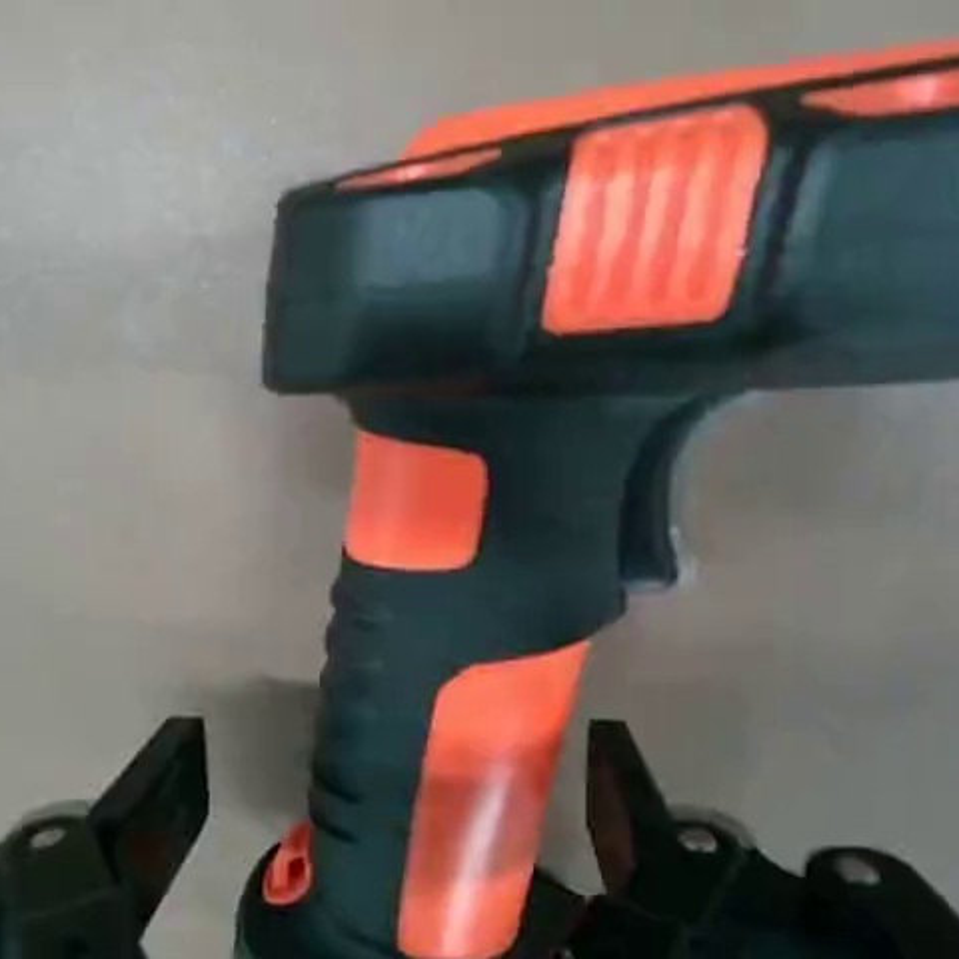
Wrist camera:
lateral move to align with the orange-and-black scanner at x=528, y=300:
19 mm right.
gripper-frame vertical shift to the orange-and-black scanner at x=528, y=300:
81 mm up.
